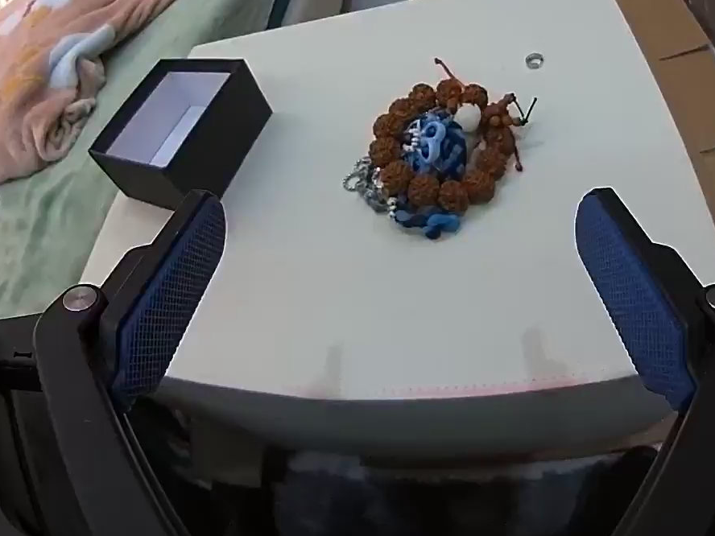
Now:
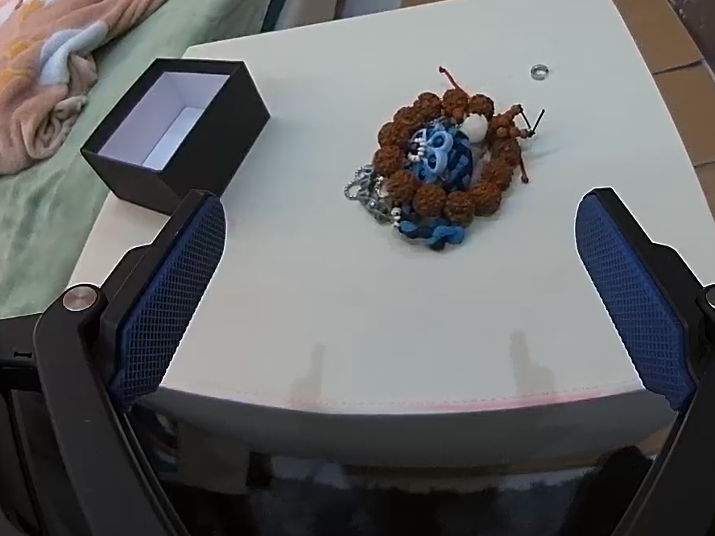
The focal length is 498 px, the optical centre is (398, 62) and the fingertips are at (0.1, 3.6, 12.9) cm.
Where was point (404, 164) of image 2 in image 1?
[399, 155]
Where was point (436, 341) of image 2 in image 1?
[437, 329]
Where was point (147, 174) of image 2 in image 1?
[153, 171]
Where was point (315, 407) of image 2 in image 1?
[327, 395]
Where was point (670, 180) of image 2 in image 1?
[667, 177]
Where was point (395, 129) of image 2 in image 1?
[389, 121]
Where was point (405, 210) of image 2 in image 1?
[401, 200]
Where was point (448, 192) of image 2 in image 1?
[441, 182]
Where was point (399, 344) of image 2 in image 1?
[401, 333]
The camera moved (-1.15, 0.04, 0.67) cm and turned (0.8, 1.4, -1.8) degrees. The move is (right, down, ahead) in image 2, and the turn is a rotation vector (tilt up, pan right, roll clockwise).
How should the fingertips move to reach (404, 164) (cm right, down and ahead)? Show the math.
Same point in image 1: (399, 155)
Lens distortion: small
Corrected for the turn = (399, 155) rotated by (-0.8, -1.4, 1.8) degrees = (384, 162)
Parallax in x = 384 − 404 = -20 px
Pixels from centre = 384 − 398 = -14 px
Depth = (focal length × move right − pixels from centre × move ahead) / parallax = (498 × (-1.15) − (-14) × 0.67) / (-20) = (-572.7 − (-9.38)) / (-20) = -563.32 / (-20) = 28.2 cm
Right of the camera = (x − centre x) × depth / focal length = (404 − 398) × 28.2 / 498 = 0.3 cm
Down from the camera = (y − centre y) × depth / focal length = (164 − 62) × 28.2 / 498 = 5.8 cm
Offset = (right, down, depth) − fingertips = (0.3, 5.8, 28.2) − (0.1, 3.6, 12.9) = (0.2, 2.2, 15.3) cm
Is that point where the fingertips would close? no
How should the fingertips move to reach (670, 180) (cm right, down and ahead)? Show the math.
Same point in image 1: (667, 177)
Lens distortion: too large to triangulate
Depth by eye ≈ 25.3 cm
Right of the camera ≈ 15.8 cm
Down from the camera ≈ 6.9 cm
Offset = (right, down, depth) − fingertips = (15.8, 6.9, 25.3) − (0.1, 3.6, 12.9) = (15.7, 3.3, 12.4) cm
Is that point where the fingertips would close? no
